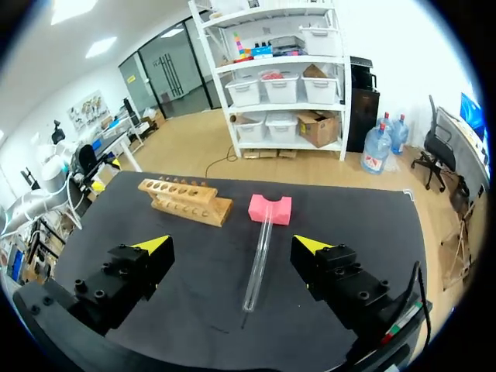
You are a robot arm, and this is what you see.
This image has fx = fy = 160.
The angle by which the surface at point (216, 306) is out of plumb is 90 deg.
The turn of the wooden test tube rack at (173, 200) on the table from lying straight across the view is 17 deg.
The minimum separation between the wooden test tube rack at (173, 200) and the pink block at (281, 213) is 0.05 m.
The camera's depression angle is 44 deg.
